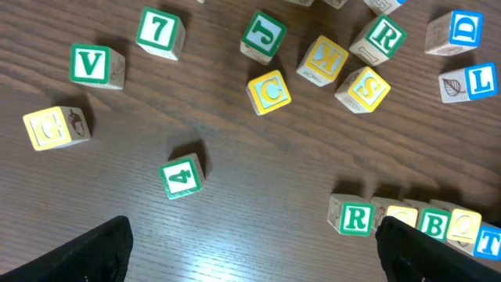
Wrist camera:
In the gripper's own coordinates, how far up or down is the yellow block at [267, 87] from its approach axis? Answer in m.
up: 0.02 m
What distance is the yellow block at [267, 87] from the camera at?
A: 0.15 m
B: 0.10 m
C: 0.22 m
C: 0.22 m
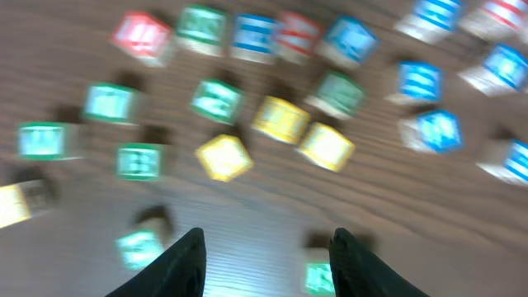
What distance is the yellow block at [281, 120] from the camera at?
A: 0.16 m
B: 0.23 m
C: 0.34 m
B: 0.23 m
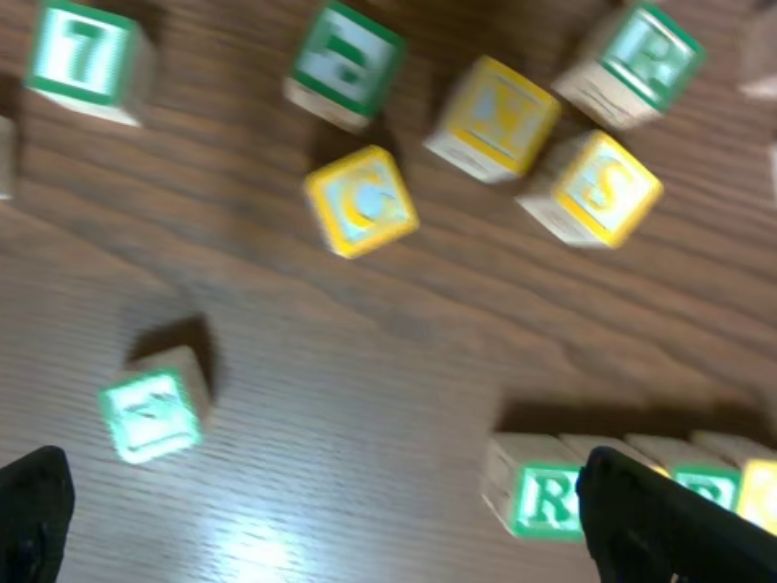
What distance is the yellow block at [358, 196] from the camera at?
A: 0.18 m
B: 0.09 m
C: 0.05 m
A: 0.18 m
